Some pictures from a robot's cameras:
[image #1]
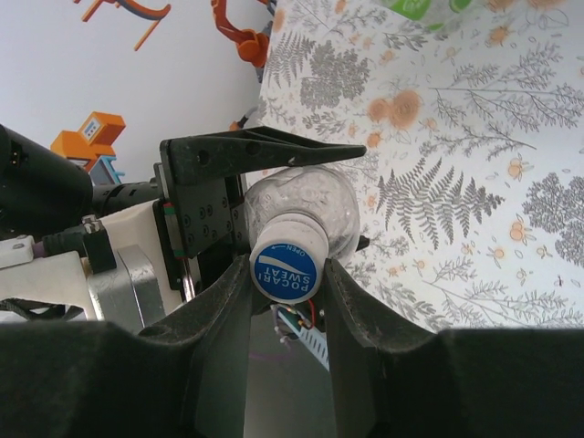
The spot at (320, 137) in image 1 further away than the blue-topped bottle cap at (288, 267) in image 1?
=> Yep
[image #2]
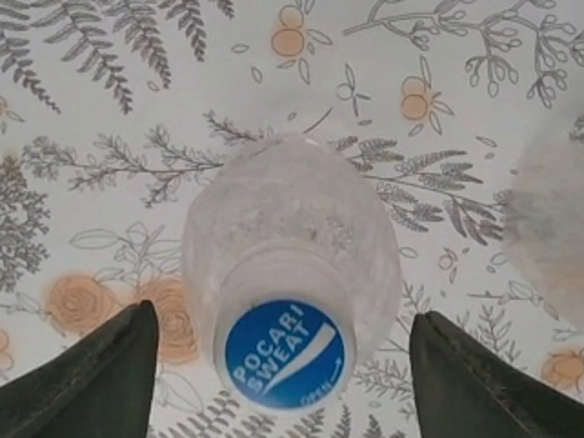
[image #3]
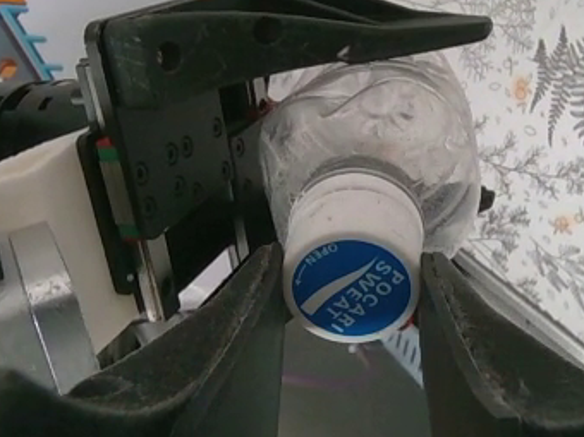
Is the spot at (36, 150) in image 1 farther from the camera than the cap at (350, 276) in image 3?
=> Yep
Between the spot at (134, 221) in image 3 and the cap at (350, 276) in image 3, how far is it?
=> 7.9 centimeters
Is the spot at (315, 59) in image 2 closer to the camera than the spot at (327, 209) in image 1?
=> Nope
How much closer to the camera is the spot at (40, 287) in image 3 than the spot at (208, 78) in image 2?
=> 15.0 centimeters
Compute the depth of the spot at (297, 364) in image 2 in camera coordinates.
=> 14.4 centimeters
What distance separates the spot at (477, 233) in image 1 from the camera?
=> 36.3 centimeters
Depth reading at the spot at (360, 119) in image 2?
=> 29.6 centimeters
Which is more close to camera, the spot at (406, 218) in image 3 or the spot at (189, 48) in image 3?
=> The spot at (406, 218) in image 3
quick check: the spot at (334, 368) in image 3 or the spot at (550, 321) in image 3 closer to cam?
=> The spot at (550, 321) in image 3
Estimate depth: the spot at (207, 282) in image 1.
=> 21.4 centimeters
